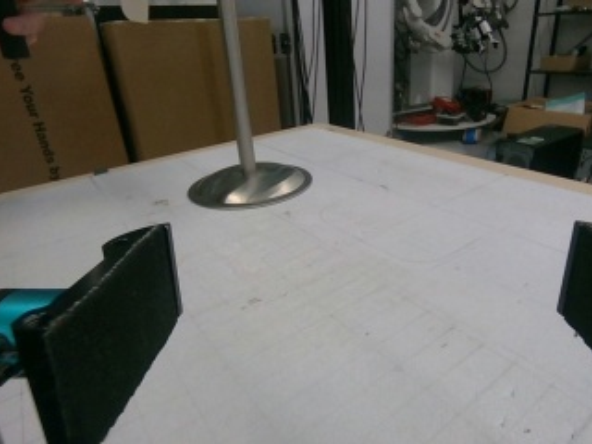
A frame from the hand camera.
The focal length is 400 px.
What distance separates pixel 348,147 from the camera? about 604 millimetres
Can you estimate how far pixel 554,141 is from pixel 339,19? about 993 millimetres
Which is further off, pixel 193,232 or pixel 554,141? pixel 554,141
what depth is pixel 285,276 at about 298 millimetres
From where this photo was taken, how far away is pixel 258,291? about 284 millimetres
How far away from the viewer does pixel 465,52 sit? about 2954 millimetres
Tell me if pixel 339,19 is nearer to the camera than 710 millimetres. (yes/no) no
